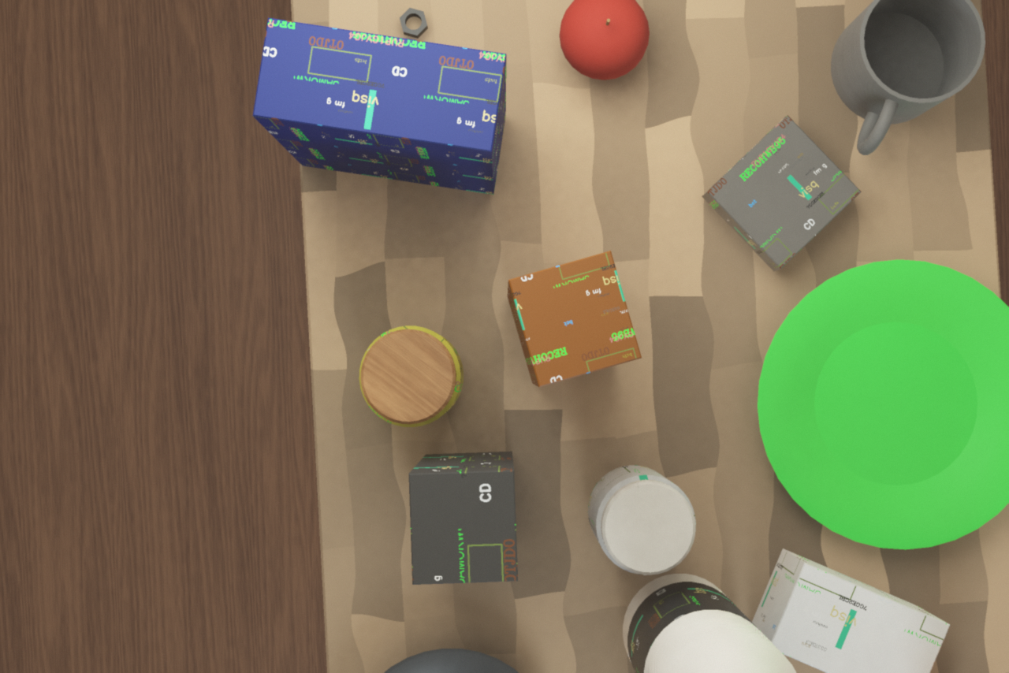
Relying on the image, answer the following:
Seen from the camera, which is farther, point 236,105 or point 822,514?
point 236,105

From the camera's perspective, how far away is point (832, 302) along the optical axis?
3.374 ft

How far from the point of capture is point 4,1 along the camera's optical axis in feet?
5.538

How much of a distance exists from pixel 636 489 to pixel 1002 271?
94.3 cm

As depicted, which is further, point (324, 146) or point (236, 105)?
point (236, 105)

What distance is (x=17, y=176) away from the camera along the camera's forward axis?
168.3 centimetres

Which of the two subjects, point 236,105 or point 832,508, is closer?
point 832,508

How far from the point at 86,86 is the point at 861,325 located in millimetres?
1067

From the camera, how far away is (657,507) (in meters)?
0.922

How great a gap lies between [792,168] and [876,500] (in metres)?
0.260

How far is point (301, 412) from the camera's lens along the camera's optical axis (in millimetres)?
1677

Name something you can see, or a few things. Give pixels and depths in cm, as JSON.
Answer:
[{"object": "box", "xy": [844, 622], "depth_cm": 96.2}]

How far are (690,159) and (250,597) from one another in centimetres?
90.0

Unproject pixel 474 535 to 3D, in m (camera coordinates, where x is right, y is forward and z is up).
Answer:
(-0.019, 0.850, -0.125)

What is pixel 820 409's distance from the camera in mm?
1038

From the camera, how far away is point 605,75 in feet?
3.308

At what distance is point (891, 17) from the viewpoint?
3.428 ft

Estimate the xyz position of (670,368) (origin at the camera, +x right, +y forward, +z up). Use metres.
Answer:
(0.127, 1.043, -0.025)
